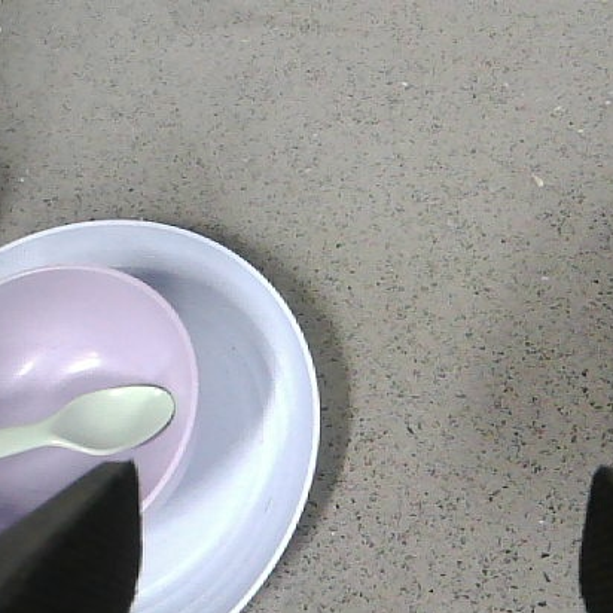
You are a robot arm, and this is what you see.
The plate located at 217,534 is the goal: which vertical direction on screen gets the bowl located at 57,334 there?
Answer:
down
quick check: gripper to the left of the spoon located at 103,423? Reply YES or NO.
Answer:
NO
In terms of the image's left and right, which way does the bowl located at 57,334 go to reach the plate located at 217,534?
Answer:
right
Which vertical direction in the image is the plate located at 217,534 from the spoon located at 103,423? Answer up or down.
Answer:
down
